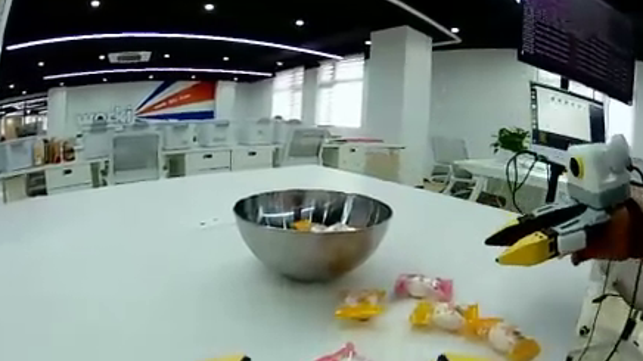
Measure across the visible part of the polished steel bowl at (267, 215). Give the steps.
Actual size ≈ 15.6 cm
Edges: (242, 235), (384, 235)
Apparent size = 384 − 242 = 142 px
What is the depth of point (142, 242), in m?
0.451
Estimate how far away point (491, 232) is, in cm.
61.7
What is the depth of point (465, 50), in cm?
458.0
